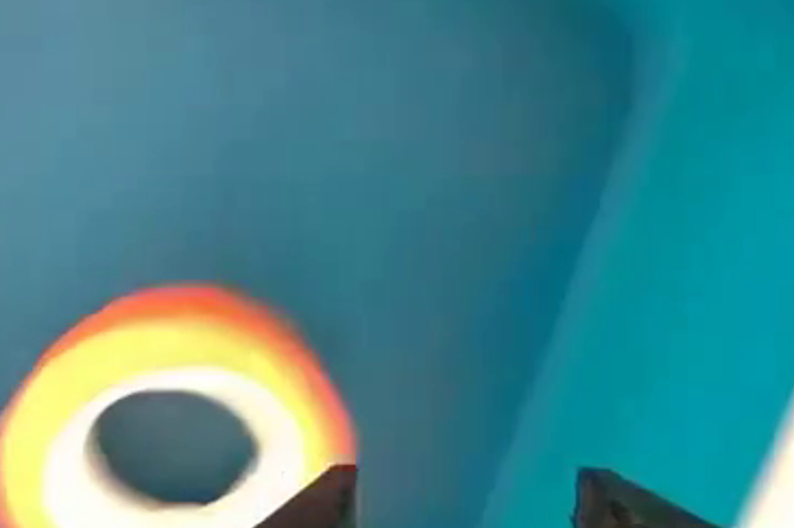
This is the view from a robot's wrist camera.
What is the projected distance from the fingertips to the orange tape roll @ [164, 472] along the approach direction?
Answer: around 41 millimeters
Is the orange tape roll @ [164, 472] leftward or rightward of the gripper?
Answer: left
